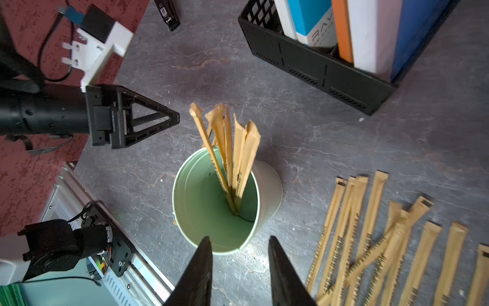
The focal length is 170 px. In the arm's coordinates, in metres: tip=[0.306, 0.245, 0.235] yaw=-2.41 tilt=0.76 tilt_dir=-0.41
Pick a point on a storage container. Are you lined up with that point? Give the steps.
Storage container: pixel (195, 195)
Going straight down, the gripper lands at: (290, 209)
Error right in the image: about -0.110 m
Error up in the image: about 0.022 m
Image right, in the arm's axes = (cos(yaw), sin(yaw)) = (cos(-2.41), sin(-2.41)) = (-0.744, -0.668)
Image up, in the arm's axes = (-sin(yaw), cos(yaw)) = (0.668, -0.744)
Move = error right * image right + error up * image up = -0.110 * (-0.744, -0.668) + 0.022 * (0.668, -0.744) = (0.097, 0.057) m
New position = tip + move = (0.306, 0.245) + (0.097, 0.057) = (0.403, 0.302) m
Distance to move = sqrt(0.097^2 + 0.057^2) = 0.113 m
Lined up (within 0.02 m)? 0.113 >= 0.02, so no
